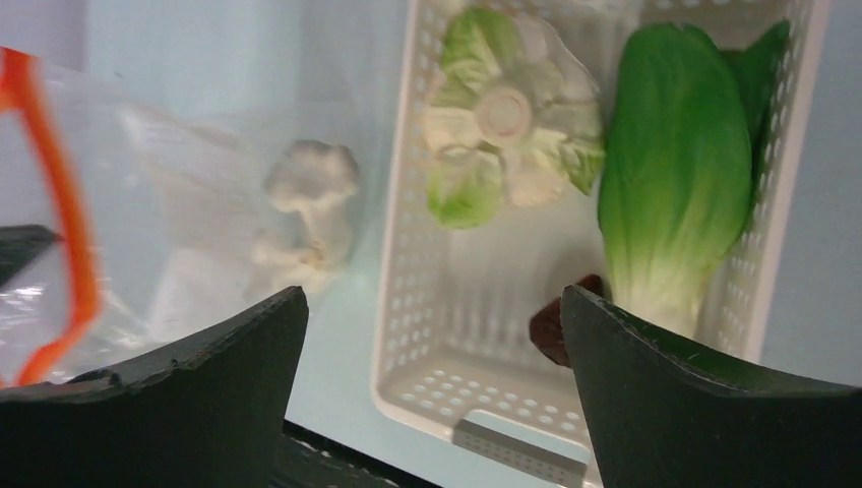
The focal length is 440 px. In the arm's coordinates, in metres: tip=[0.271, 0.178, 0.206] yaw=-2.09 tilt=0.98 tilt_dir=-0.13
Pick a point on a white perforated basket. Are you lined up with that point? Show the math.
White perforated basket: at (471, 280)
Spot straight below the gripper: (564, 268)
Offset right in the image ≈ -0.072 m
Offset up in the image ≈ -0.011 m
Image right, in the arm's axes = (cos(yaw), sin(yaw)) = (cos(-2.09), sin(-2.09)) = (-0.496, -0.868)
Image up, in the arm's axes = (-sin(yaw), cos(yaw)) = (0.868, -0.496)
Move = offset right · image right + offset up · image up = -0.072 · (-0.496, -0.868) + (-0.011) · (0.868, -0.496) = (0.026, 0.068) m
New position = tip + move = (0.271, 0.178) + (0.026, 0.068) = (0.297, 0.246) m
Distance to move = √(0.026² + 0.068²) = 0.073 m
Lined up (within 0.02 m)? 0.073 ≥ 0.02, so no
